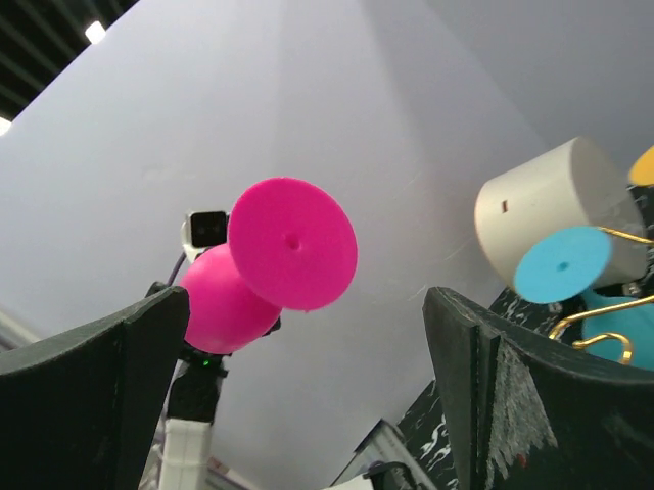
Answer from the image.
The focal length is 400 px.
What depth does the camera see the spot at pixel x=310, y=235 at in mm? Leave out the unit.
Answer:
212
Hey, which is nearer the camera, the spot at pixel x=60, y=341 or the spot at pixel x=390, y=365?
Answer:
spot at pixel x=60, y=341
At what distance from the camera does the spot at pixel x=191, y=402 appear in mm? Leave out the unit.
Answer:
466
